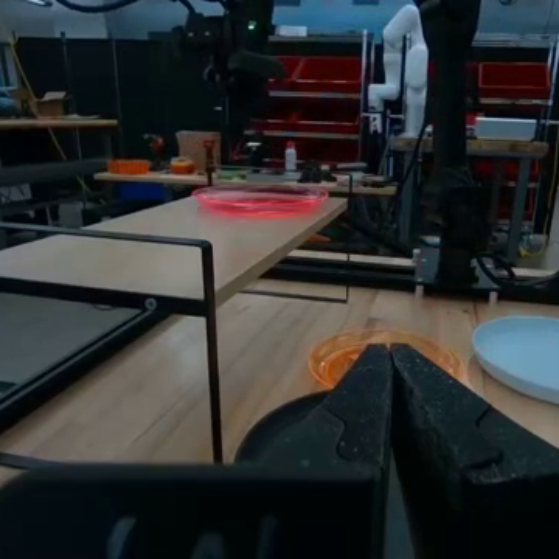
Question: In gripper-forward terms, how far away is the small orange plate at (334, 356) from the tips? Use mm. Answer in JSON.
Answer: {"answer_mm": 395}

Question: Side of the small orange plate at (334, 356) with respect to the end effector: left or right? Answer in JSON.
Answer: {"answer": "left"}

